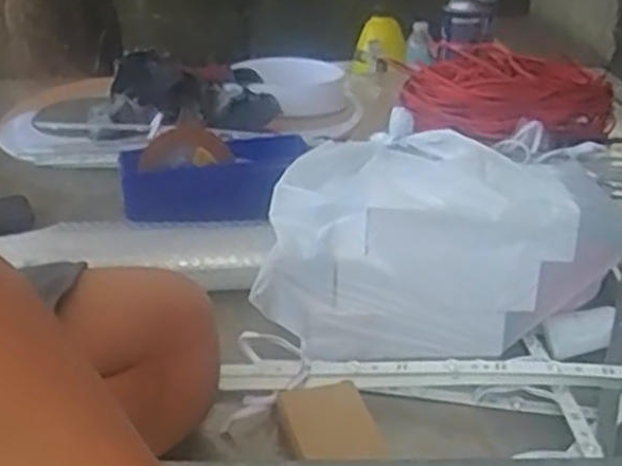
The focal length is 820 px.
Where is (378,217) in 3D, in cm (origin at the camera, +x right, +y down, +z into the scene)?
(5.4, -1.2, 66.3)

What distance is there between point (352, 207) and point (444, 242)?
3.10 inches

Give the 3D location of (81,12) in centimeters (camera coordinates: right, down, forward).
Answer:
(-57.3, -55.1, 202.9)

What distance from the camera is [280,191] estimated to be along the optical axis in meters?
0.737

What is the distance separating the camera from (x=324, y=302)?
68.5 cm

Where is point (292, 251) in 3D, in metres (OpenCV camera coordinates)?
(-0.015, 0.015, 0.686)

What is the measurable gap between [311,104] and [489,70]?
0.310 meters

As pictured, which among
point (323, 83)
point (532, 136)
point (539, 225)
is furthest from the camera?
point (323, 83)

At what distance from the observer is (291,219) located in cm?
70.8

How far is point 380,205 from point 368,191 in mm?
25

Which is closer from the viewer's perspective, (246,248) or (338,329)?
(338,329)

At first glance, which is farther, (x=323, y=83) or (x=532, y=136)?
(x=323, y=83)

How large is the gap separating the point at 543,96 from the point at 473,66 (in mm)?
103

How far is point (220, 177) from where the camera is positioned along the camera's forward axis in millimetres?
861

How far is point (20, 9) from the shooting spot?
2026 millimetres

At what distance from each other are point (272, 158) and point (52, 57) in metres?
1.386

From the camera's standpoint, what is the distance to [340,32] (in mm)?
1995

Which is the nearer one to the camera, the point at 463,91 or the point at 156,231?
the point at 156,231

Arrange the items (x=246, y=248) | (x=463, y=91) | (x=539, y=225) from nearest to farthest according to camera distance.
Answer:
(x=539, y=225), (x=246, y=248), (x=463, y=91)

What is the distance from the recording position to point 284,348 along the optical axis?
686mm

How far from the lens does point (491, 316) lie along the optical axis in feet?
2.246

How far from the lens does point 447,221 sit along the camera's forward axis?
0.653 meters

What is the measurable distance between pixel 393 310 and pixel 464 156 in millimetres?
142
